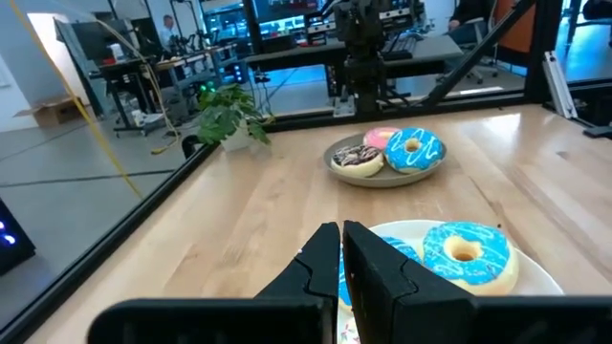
* **camera-to-point at (289,52) distance (mm):** 1153
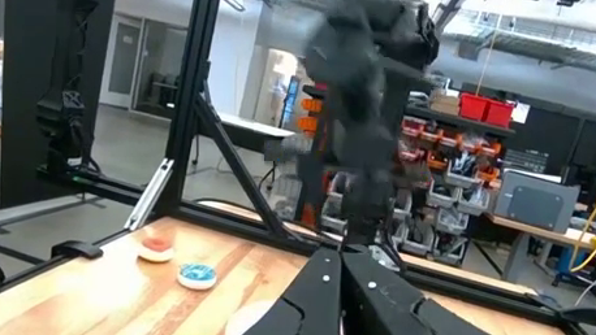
* **camera-to-point at (149,75) distance (mm):** 4796
